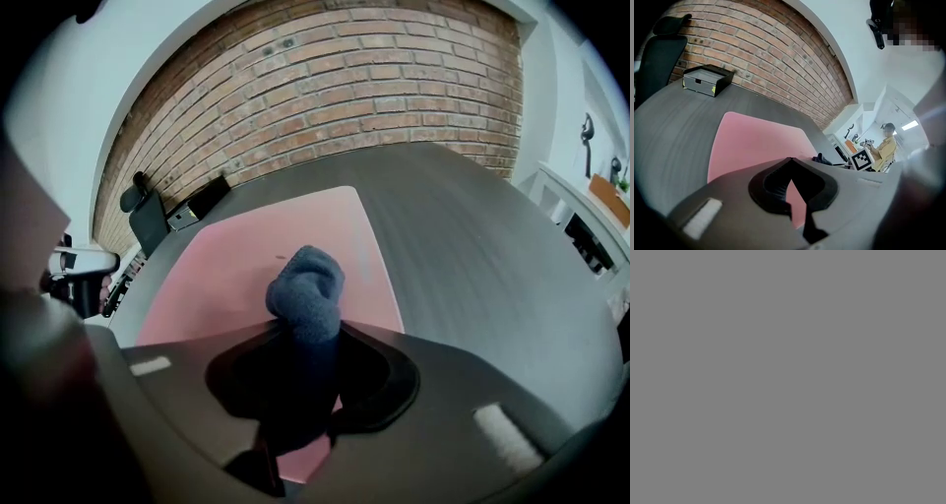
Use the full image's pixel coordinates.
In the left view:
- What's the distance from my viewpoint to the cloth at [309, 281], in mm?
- 104 mm
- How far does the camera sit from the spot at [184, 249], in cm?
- 34.5 cm
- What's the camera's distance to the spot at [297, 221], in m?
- 0.250 m
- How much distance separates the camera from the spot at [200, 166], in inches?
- 21.5 in
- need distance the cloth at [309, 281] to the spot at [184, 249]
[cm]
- 44.7 cm
